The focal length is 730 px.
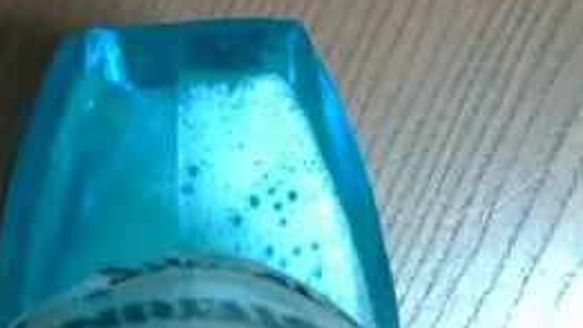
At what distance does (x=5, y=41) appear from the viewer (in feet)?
0.588

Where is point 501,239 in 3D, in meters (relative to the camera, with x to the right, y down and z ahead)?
(0.055, 0.020, 0.207)

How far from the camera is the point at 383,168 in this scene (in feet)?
0.656

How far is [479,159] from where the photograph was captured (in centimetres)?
20.5

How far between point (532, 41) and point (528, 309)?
0.073 meters

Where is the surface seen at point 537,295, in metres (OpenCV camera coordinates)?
(0.065, 0.035, 0.210)

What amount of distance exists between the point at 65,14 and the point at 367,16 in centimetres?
8.0

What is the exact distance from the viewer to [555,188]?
0.687 feet

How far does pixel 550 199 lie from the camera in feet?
0.686

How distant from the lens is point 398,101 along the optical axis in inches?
7.87

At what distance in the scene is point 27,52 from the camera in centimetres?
18.1

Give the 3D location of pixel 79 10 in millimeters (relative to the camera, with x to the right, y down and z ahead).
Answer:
(-56, -40, 183)

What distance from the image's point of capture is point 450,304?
20.5cm

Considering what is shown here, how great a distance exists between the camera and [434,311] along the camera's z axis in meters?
0.204
